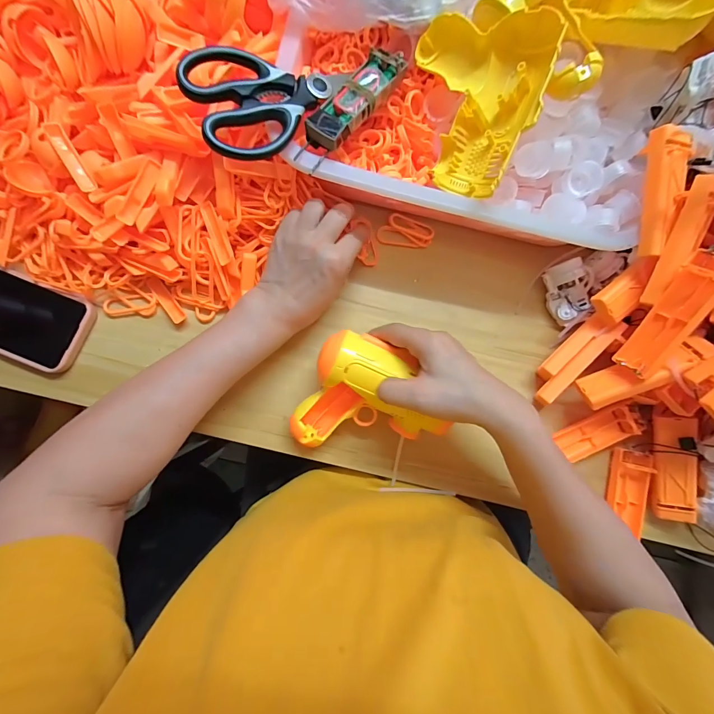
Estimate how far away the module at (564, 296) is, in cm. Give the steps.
Edge pixels: (567, 260), (566, 328)
Real size ~ 7.4 cm
Apparent size = sqrt((567 - 566)**2 + (328 - 260)**2) = 68 px
Focal length ~ 350 px
Depth = focal length * real size / apparent size = 350 * 7.4 / 68 = 38.1 cm
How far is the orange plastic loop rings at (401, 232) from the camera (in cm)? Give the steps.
Edge pixels: (379, 227), (434, 235)
Real size ~ 6.3 cm
Apparent size = sqrt((434 - 379)**2 + (235 - 227)**2) = 56 px
Depth = focal length * real size / apparent size = 350 * 6.3 / 56 = 39.4 cm
